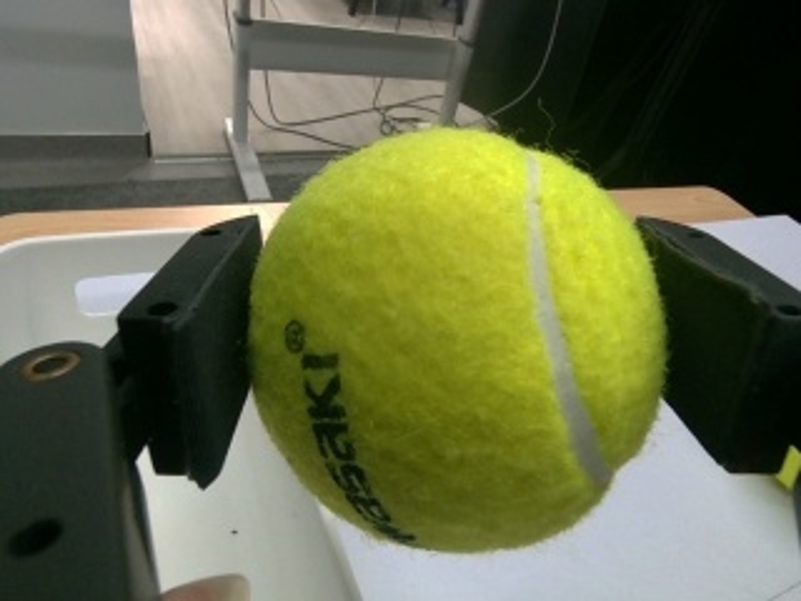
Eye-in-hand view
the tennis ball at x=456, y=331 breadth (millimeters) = 57
